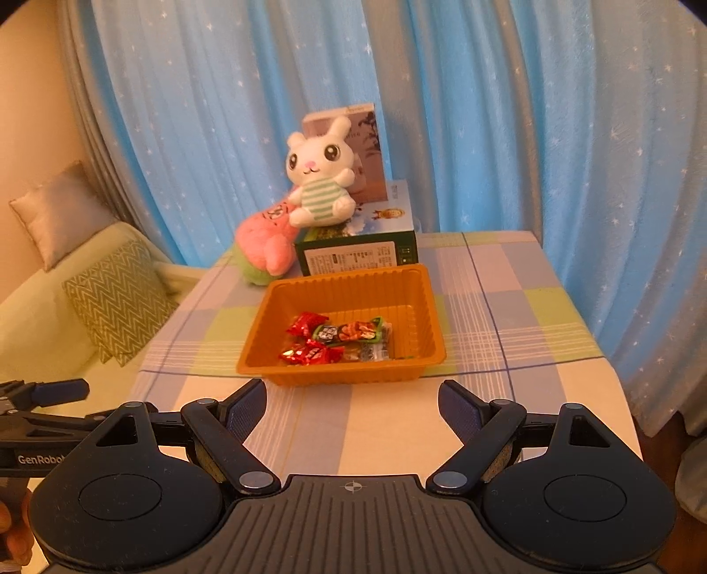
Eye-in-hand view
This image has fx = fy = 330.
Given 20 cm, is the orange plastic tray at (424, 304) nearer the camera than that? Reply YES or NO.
NO
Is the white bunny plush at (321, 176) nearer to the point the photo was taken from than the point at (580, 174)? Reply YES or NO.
YES
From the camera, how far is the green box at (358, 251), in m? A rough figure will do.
around 0.54 m
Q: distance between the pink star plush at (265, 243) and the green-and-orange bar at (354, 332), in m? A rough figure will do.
around 0.28 m
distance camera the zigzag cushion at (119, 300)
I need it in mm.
around 1056 mm
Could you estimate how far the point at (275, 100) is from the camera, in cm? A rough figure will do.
around 77 cm
